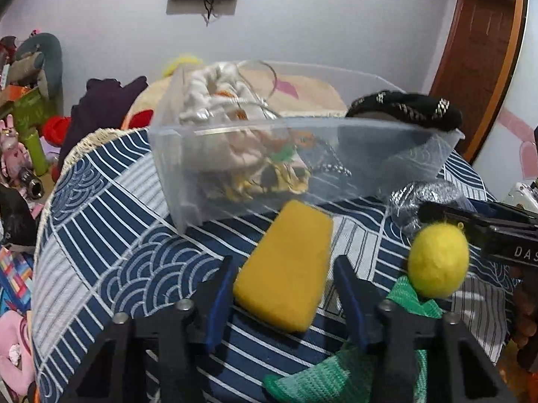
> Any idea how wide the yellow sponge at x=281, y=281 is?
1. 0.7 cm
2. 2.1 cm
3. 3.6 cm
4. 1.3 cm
3. 3.6 cm
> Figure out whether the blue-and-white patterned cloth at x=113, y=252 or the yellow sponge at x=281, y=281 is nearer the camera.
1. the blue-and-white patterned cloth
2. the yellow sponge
2. the yellow sponge
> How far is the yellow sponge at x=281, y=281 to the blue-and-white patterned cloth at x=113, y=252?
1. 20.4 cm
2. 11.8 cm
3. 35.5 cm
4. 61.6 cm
2. 11.8 cm
